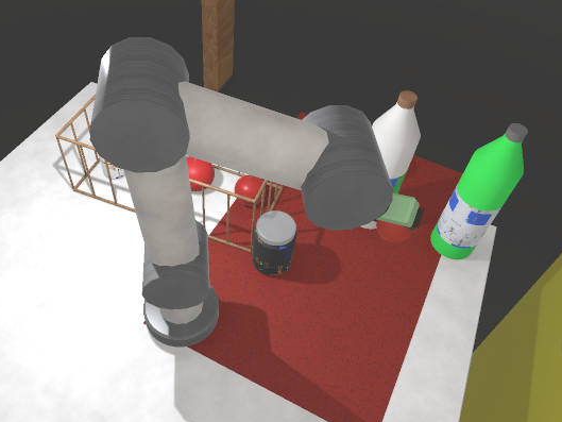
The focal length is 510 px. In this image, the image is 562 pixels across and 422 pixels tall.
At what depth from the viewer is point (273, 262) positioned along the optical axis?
94.9 cm

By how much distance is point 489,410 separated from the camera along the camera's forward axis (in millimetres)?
1186

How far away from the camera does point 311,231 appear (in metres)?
1.072

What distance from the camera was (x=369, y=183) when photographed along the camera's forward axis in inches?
21.76

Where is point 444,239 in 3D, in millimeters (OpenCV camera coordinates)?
(326, 57, 1036)

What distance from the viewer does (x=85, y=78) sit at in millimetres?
2377

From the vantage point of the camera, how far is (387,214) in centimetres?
68.1

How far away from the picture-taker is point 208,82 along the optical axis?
2.369 meters

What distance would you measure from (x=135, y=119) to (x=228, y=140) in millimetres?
98

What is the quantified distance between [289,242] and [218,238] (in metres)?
0.173

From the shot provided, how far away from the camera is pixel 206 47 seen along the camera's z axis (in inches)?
87.87

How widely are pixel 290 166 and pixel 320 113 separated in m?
0.083

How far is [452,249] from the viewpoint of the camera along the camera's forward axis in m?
1.038

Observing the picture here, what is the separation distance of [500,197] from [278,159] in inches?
20.74

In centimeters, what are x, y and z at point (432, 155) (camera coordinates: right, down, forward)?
(65.7, -24.0, 225.2)

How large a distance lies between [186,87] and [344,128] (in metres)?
0.179

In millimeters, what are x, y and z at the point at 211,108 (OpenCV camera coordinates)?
(-73, -107, 539)
